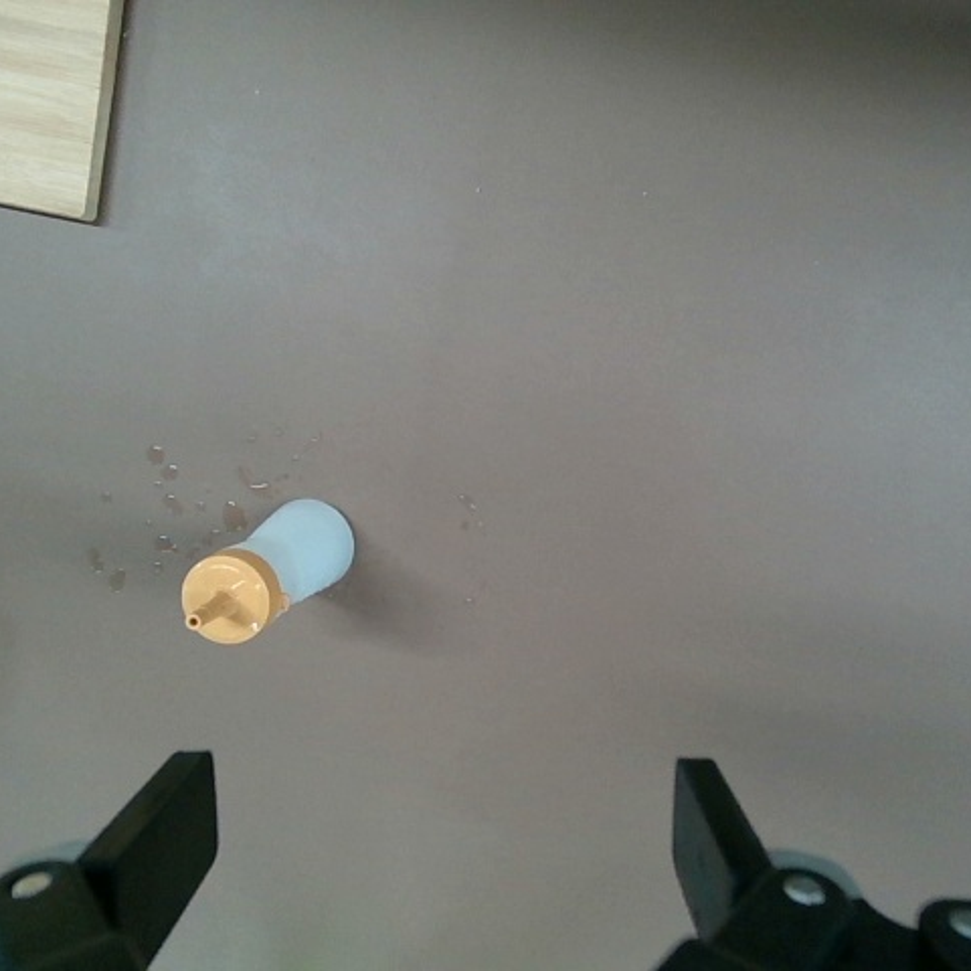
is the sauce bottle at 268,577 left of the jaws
yep
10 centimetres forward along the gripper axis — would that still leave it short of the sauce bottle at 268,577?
yep
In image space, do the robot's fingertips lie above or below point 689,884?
above
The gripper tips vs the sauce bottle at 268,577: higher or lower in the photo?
lower
